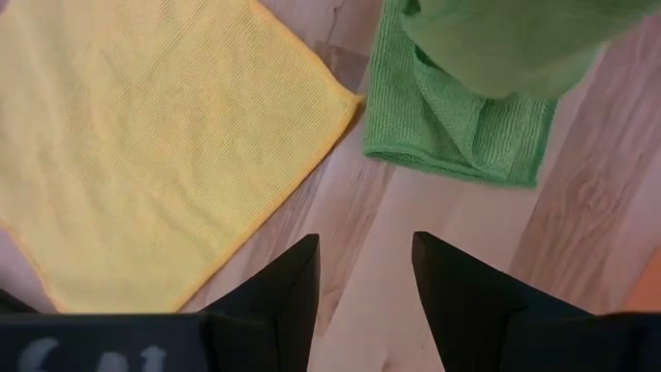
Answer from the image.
| the green towel located at [465, 115] depth value | 20.8 cm |
| farther from lens, the spot at [490, 192] or the spot at [178, 307] | the spot at [178, 307] |
| deeper of the spot at [295, 47] and the spot at [491, 298] | the spot at [295, 47] |
| camera depth of the yellow towel located at [135, 135] | 26.3 cm |
